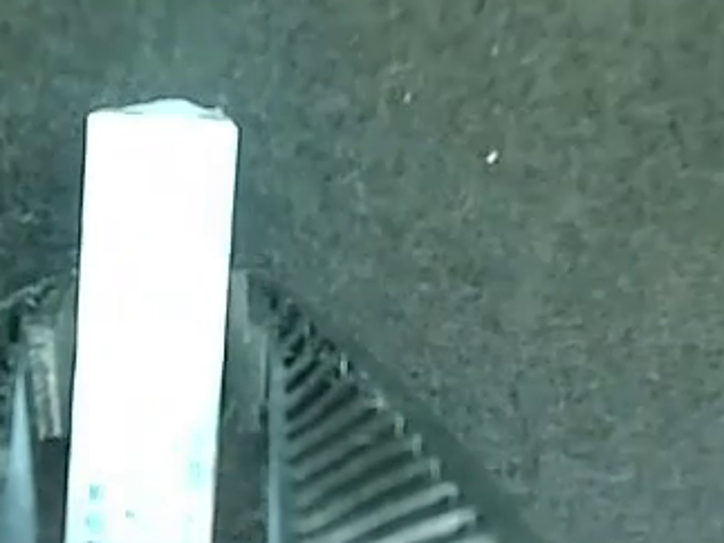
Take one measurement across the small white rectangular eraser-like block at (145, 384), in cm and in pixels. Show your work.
True span ≈ 1.7 cm
Opposite edges: (72, 380), (220, 389)
Span in the image = √((220 − 72)² + (389 − 380)²) = 148 px
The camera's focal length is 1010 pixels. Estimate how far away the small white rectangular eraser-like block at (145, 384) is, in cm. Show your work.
Depth = focal length × true span / span in the image = 1010 × 1.7 / 148 = 11.6 cm
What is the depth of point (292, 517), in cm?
9.1
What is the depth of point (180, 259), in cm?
11.6
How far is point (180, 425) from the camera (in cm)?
11.9
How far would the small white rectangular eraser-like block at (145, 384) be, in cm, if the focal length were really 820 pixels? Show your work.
Depth = focal length × true span / span in the image = 820 × 1.7 / 148 = 9.4 cm
